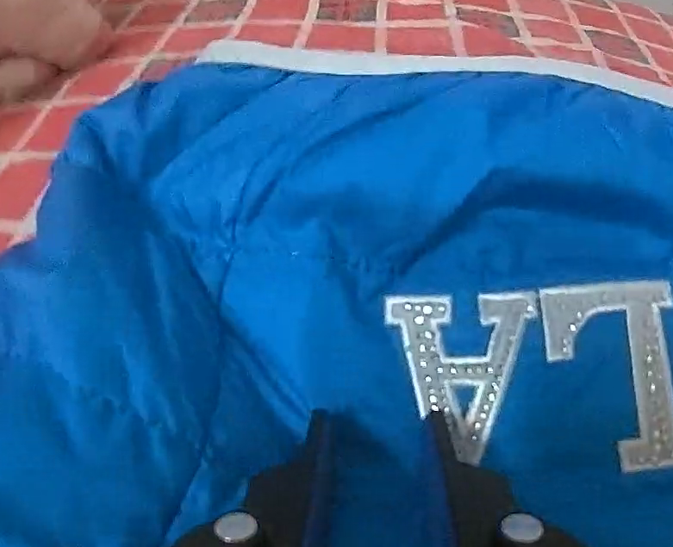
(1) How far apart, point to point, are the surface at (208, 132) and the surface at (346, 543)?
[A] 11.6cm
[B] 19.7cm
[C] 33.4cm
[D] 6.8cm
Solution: A
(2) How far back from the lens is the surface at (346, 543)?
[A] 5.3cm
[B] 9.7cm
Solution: B
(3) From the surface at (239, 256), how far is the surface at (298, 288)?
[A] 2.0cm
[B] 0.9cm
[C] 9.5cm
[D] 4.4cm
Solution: A
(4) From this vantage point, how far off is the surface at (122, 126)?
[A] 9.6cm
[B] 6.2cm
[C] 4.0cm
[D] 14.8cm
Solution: D
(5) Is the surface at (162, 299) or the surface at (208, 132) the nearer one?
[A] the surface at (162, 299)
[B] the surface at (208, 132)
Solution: A
